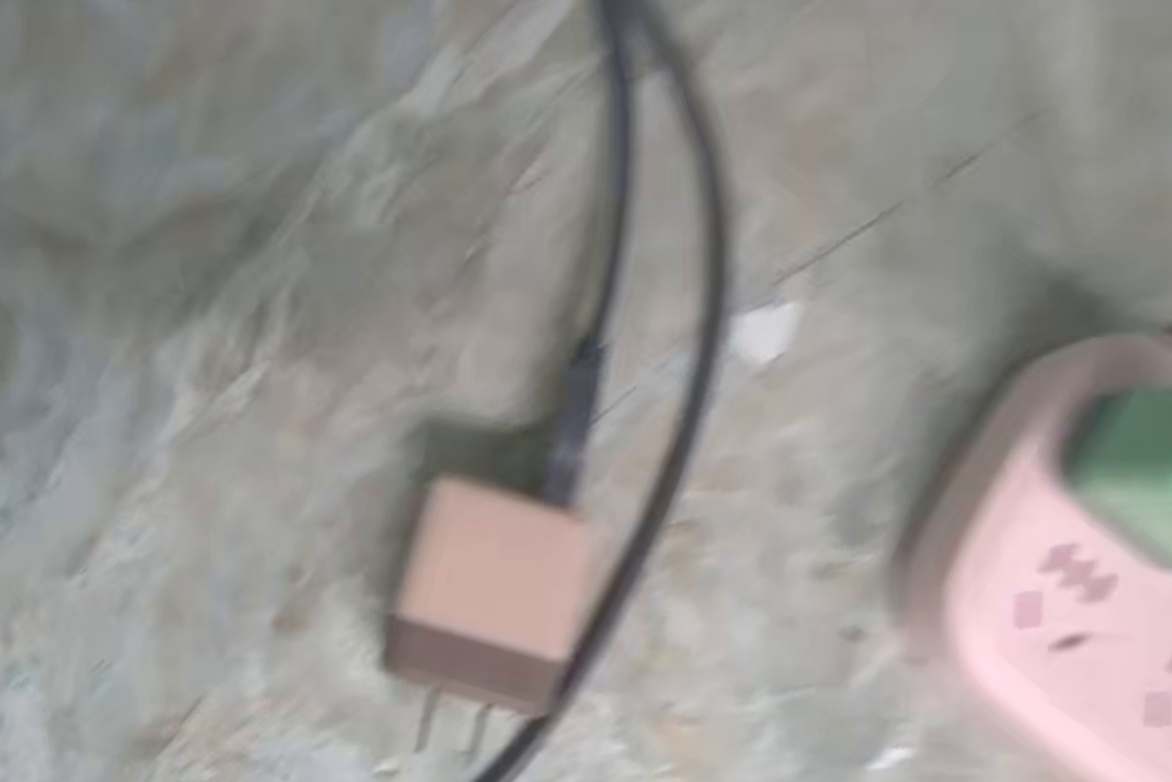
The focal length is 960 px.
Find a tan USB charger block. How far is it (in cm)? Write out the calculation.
Pixel: (499, 549)
Opposite edges: (406, 569), (580, 622)
Span in pixels = √((580 − 406)² + (622 − 569)²) = 182 px
Real span ≈ 4.1 cm
Distance = focal length × real span ÷ span in pixels = 960 × 4.1 ÷ 182 = 21.6 cm
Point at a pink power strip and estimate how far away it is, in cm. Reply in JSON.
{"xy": [1156, 674], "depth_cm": 23.7}
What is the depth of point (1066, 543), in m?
0.235
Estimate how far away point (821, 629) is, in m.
0.258
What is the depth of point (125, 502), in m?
0.236
